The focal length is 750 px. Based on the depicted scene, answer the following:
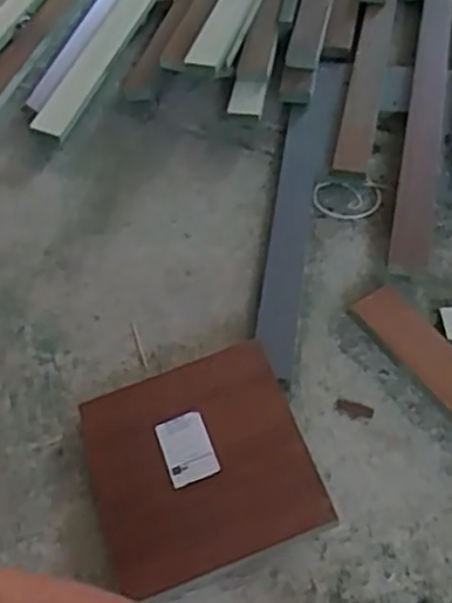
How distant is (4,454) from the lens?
2.216 feet

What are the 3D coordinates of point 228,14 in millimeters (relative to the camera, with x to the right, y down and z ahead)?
(3, -353, 887)

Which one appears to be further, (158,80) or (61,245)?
(158,80)

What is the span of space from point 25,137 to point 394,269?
46.9 centimetres

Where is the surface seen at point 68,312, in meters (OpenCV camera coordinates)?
(-0.159, 0.009, 0.763)

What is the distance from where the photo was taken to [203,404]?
66.5 cm

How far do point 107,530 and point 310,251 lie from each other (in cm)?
34.2

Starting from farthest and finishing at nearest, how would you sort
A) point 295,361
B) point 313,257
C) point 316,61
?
point 316,61 > point 313,257 > point 295,361

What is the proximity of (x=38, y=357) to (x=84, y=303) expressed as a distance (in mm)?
73

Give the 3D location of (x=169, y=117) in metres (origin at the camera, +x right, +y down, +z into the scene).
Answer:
(-0.071, -0.230, 0.913)

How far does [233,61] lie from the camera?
880 millimetres

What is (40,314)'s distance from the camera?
2.506 feet

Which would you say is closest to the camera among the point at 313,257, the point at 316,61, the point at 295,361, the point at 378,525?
the point at 378,525

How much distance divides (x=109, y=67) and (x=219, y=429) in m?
0.52

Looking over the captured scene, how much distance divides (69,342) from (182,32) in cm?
42.3

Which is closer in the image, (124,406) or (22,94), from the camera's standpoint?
(124,406)

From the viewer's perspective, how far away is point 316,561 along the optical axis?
2.022 ft

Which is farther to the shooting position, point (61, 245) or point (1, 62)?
point (1, 62)

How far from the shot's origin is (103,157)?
879 millimetres

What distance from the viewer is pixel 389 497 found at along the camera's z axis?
2.099ft

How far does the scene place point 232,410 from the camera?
2.160 ft

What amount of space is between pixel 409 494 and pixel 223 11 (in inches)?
23.37

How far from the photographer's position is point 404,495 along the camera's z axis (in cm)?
64.0
